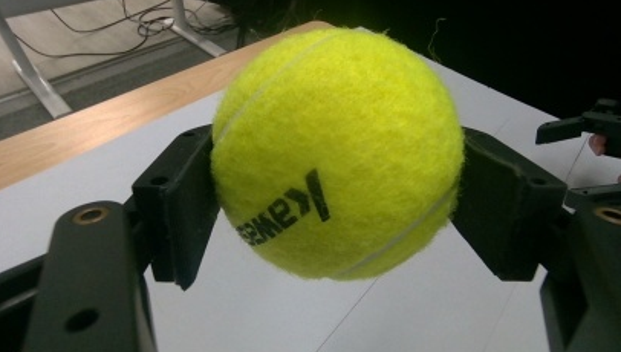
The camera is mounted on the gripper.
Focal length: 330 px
which farther pixel column 205, row 328 vs the ball at pixel column 337, row 153	pixel column 205, row 328
proximity winner pixel column 159, row 265 vs pixel column 115, row 185	pixel column 159, row 265
range the ball at pixel column 337, row 153 to pixel column 239, row 208 (cm)	3
camera distance difference pixel column 239, row 208 vs pixel column 575, row 233 (cm)	2
viewer distance to pixel column 370, row 253 (cm)	8
est. distance pixel column 370, row 253 to pixel column 159, row 265 (cm)	5
pixel column 196, row 193 depth estimate (cm)	9
